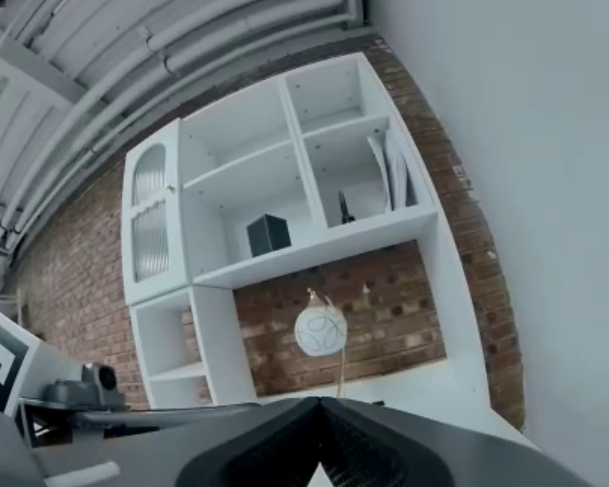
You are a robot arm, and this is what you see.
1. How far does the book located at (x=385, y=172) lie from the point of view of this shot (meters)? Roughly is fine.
0.61 m
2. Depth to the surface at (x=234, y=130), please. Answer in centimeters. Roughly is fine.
93 cm
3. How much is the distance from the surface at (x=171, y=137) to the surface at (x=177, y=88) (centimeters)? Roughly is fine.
77 cm
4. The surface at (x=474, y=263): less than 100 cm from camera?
Yes
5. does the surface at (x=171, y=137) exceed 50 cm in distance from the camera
Yes
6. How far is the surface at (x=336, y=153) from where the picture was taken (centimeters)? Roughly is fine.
75 cm
